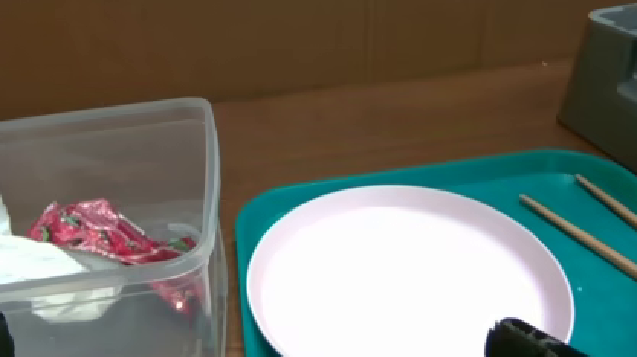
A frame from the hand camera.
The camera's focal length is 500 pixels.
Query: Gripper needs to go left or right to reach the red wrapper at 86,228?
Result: left
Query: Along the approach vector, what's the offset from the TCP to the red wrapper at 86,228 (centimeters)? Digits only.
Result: 22.0
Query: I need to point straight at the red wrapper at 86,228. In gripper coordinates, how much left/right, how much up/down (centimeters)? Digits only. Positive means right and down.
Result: -11.5, 12.1
